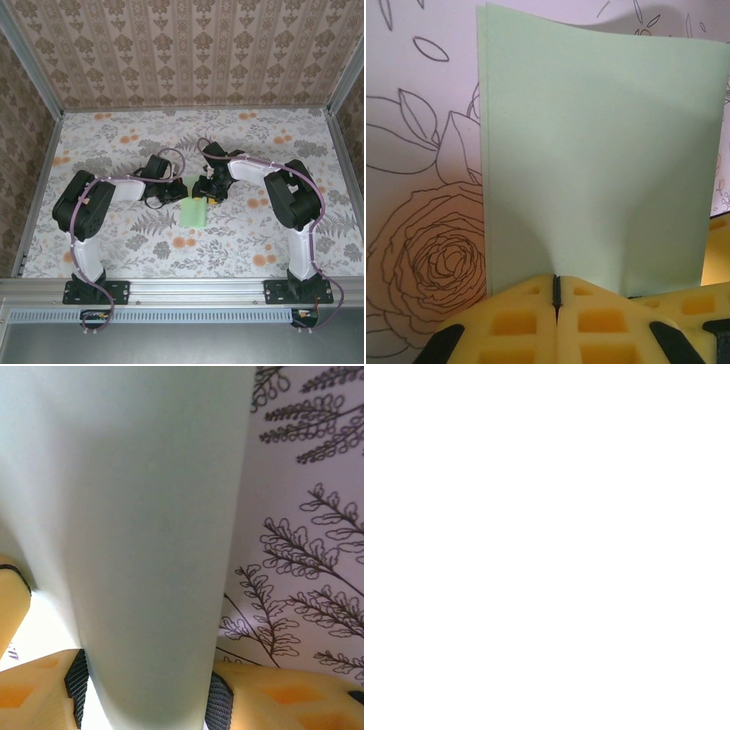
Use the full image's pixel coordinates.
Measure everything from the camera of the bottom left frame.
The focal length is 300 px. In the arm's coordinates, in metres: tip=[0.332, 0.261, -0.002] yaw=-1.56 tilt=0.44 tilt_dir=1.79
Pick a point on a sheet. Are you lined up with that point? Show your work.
Sheet: at (130, 517)
Where the gripper would land: (150, 660)
Gap right in the picture ≈ -0.003 m
Gap up in the picture ≈ 0.050 m
Picture right, in the arm's axes = (cos(yaw), sin(yaw)) = (cos(-1.56), sin(-1.56)) = (0.011, -1.000)
Picture up, in the arm's axes = (-sin(yaw), cos(yaw)) = (1.000, 0.011)
Move = gap right × picture right + gap up × picture up = -0.003 × (0.011, -1.000) + 0.050 × (1.000, 0.011) = (0.050, 0.004) m
Goal = tip + move = (0.332, 0.261) + (0.050, 0.004) = (0.382, 0.265) m
Distance to move = √(0.050² + 0.004²) = 0.050 m
Lined up (within 0.02 m)? 0.050 ≥ 0.02, so no
